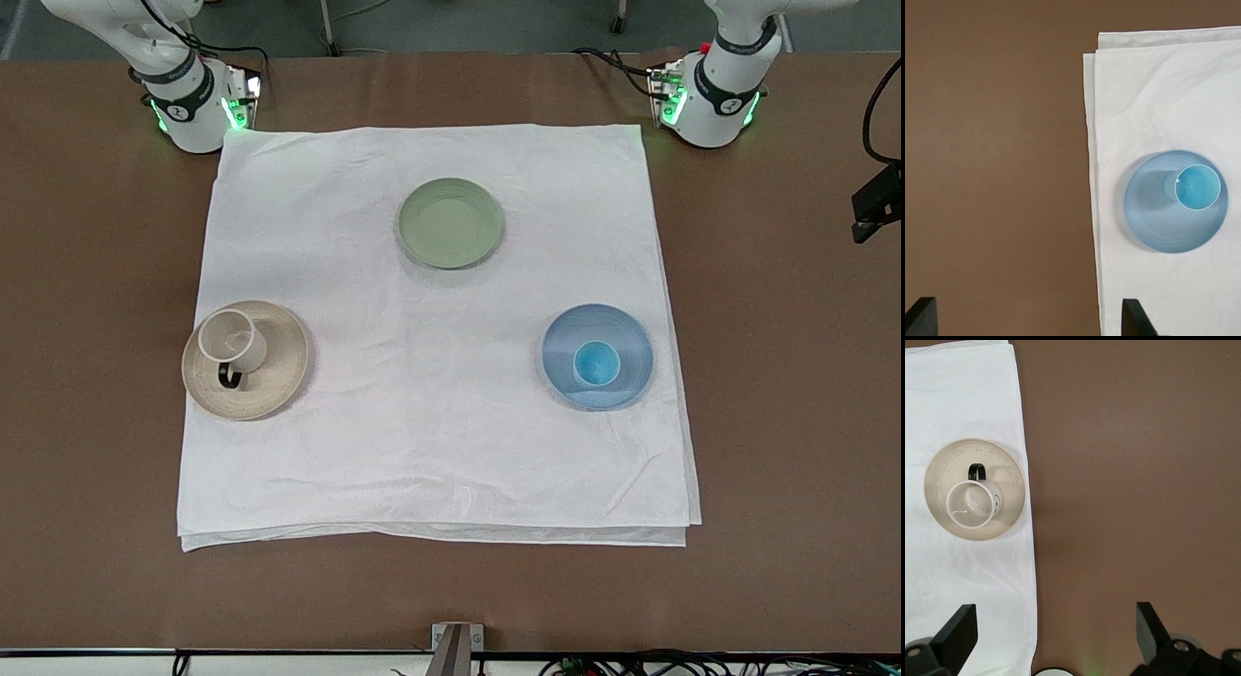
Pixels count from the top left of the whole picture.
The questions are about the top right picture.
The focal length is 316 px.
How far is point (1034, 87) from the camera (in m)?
0.597
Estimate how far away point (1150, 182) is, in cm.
60.3
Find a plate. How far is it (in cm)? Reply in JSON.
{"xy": [1155, 216], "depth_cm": 60.9}
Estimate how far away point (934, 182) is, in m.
0.626
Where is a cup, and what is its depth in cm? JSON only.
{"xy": [1198, 186], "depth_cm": 57.0}
